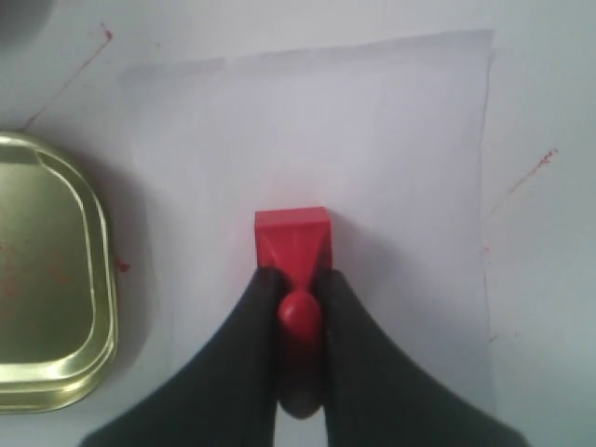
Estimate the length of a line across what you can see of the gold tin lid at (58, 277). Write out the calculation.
True size ~ 7.0 cm
Edge pixels: (58, 152), (58, 407)
Size in pixels = 407 - 152 = 255 px
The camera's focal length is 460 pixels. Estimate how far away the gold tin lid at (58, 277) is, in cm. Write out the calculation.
Distance = focal length * true size / size in pixels = 460 * 7.0 / 255 = 12.6 cm
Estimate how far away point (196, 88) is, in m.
0.11
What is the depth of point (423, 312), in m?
0.13
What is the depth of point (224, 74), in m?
0.11
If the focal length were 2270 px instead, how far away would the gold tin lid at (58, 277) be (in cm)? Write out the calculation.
Distance = focal length * true size / size in pixels = 2270 * 7.0 / 255 = 62.3 cm
